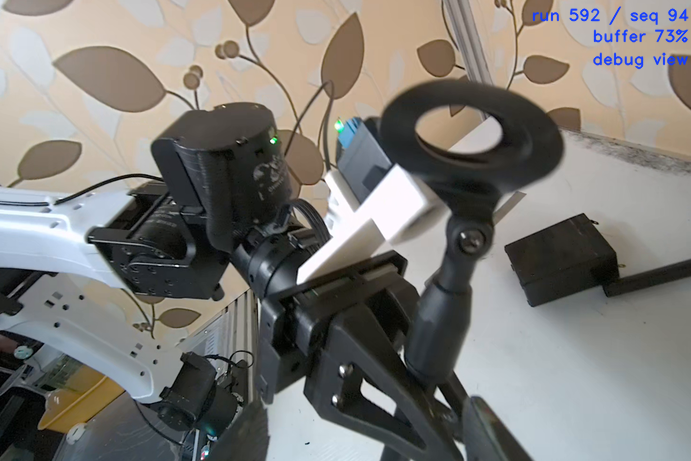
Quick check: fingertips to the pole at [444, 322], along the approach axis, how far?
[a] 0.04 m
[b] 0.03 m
a
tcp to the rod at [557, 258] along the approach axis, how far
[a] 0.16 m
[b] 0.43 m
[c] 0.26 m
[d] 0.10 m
c
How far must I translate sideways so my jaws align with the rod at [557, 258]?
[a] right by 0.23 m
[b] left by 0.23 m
a
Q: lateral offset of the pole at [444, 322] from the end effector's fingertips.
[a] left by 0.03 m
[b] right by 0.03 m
b
